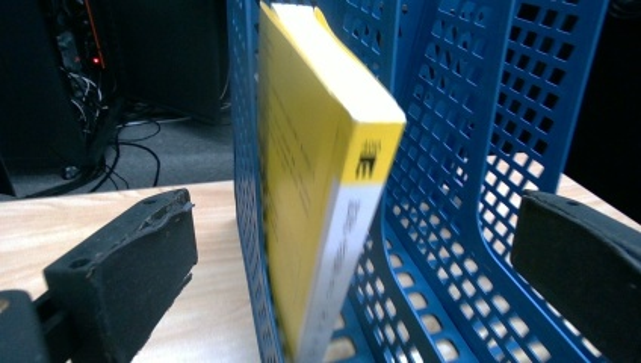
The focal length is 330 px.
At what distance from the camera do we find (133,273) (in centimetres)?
6.6

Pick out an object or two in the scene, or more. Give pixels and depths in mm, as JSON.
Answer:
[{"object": "book", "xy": [318, 188], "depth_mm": 108}]

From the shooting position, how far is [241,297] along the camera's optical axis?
28.8 centimetres

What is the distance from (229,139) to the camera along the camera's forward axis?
1.68 meters

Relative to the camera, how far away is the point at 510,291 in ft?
0.74

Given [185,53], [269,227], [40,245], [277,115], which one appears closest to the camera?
[277,115]

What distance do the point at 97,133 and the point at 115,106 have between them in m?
0.25

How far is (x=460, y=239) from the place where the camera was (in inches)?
10.47

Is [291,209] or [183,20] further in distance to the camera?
[183,20]

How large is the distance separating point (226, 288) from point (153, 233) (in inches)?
9.56

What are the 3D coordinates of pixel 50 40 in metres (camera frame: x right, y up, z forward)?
(-0.886, 0.465, 1.069)

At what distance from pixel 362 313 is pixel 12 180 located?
1527 mm

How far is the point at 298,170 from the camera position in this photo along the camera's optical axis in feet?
0.42

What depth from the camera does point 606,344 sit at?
0.07m

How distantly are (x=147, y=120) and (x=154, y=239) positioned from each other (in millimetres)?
1894

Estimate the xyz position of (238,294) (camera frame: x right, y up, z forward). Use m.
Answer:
(-0.073, -0.099, 0.290)

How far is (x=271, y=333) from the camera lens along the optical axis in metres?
0.17

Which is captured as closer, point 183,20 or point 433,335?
point 433,335
